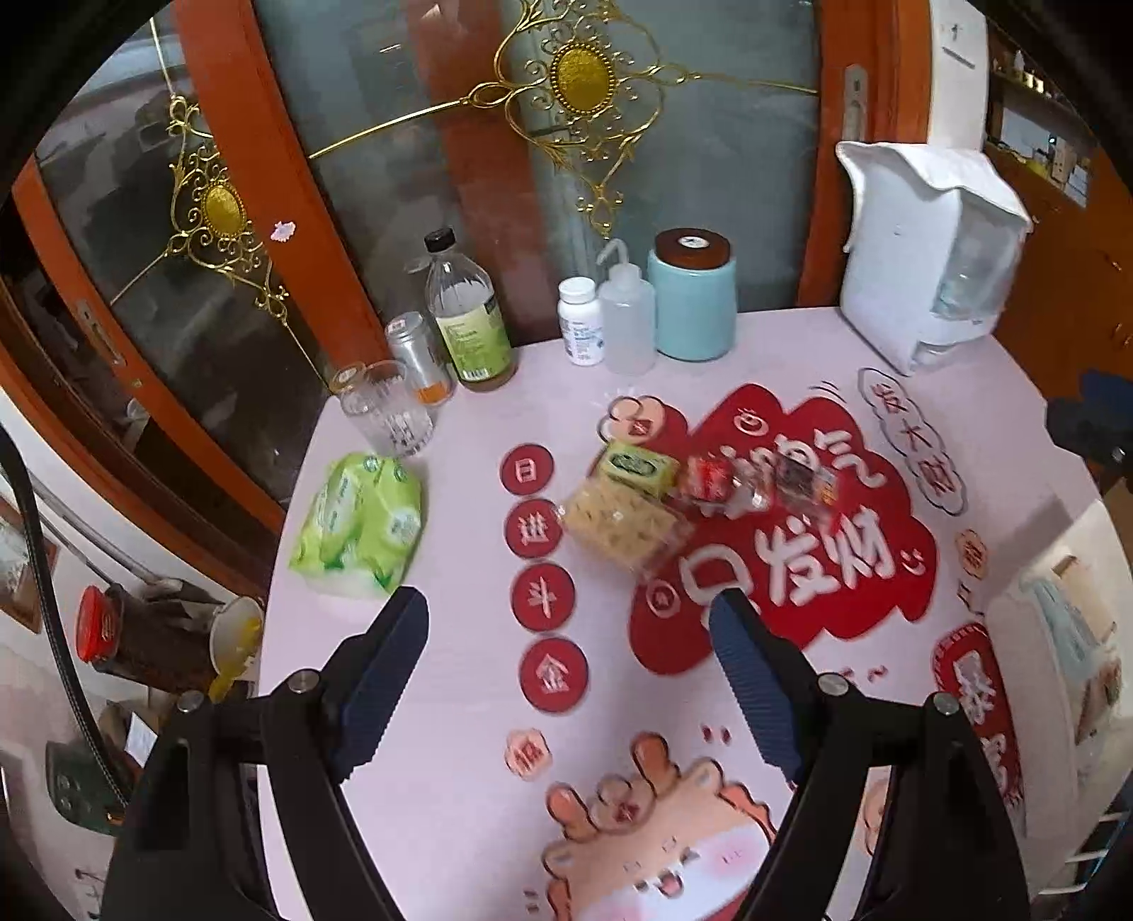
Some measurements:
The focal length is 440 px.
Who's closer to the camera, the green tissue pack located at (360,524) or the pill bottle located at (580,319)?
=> The green tissue pack is closest.
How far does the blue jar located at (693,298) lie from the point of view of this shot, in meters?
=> 0.421 meters or so.
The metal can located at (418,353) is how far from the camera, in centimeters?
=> Roughly 44.9 centimeters from the viewpoint.
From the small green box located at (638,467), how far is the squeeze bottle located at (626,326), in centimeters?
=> Roughly 15.9 centimeters in a straight line.
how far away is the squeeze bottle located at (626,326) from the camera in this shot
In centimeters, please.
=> 44.2 centimeters.
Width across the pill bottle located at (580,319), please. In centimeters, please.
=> It's about 4.8 centimeters across.
